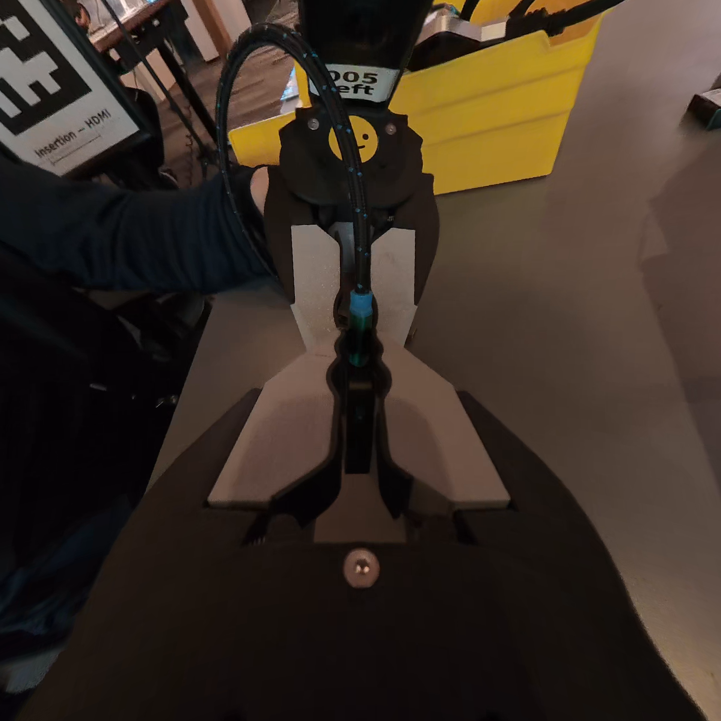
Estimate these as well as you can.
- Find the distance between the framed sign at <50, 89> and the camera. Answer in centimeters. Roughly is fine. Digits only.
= 49
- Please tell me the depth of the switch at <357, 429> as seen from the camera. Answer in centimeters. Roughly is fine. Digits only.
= 14
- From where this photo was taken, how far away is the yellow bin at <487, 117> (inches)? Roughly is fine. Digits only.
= 9
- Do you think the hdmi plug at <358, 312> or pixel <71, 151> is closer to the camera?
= hdmi plug at <358, 312>
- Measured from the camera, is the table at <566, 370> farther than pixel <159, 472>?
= no
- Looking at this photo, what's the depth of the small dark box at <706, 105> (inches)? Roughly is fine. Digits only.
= 9
